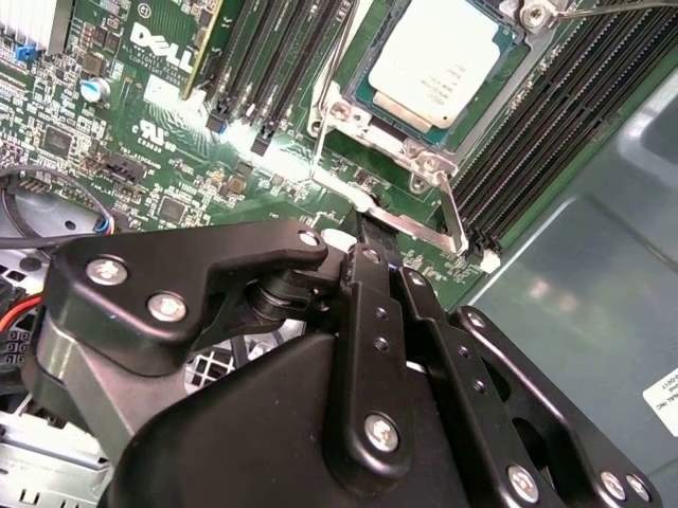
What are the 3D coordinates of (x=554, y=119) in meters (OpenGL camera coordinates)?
(0.097, 0.059, -0.185)

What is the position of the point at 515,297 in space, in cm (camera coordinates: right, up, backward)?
(8.8, -2.3, -20.7)

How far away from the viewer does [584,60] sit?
0.569 feet

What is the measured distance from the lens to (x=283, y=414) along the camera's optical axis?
66 millimetres

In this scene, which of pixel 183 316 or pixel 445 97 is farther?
pixel 445 97

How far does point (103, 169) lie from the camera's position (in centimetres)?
19.7

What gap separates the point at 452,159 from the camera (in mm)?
196

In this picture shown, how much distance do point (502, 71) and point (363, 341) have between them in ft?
0.481

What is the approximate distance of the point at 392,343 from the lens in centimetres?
8.8

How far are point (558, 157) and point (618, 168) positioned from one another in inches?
0.97

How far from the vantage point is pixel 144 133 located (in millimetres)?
192

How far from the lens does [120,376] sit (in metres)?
0.067

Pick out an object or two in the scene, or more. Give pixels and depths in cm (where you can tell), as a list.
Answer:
- thin metal locking lever (412, 225)
- cpu cover (432, 61): 16.8 cm

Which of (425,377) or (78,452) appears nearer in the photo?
(425,377)

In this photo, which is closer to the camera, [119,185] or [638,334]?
[638,334]

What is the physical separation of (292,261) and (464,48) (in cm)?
11.9

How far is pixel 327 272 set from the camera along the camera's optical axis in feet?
0.391
